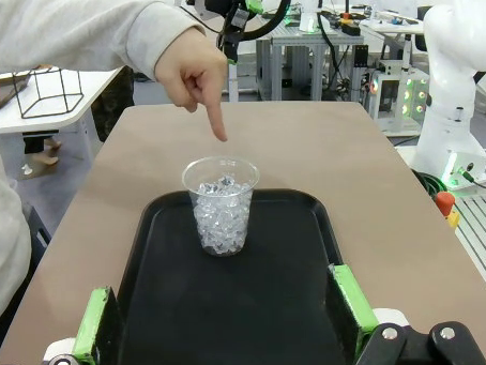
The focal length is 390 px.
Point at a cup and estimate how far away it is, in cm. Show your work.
Location: (221, 183)
Endpoints: (204, 250), (225, 157)
Span in pixels = sqrt((225 - 204)**2 + (250 - 157)**2) = 95 px
Physical span ~ 12.2 cm
Distance = focal length * physical span / span in pixels = 390 * 12.2 / 95 = 50.1 cm
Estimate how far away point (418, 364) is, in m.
0.09
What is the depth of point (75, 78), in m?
1.16
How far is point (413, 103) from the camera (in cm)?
266.7
